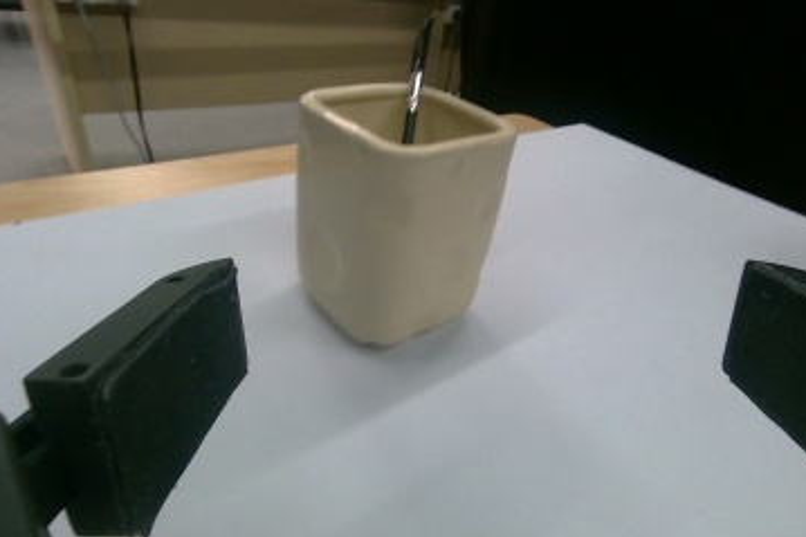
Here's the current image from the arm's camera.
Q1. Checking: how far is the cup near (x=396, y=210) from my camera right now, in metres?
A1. 0.196

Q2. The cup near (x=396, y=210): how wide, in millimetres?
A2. 98

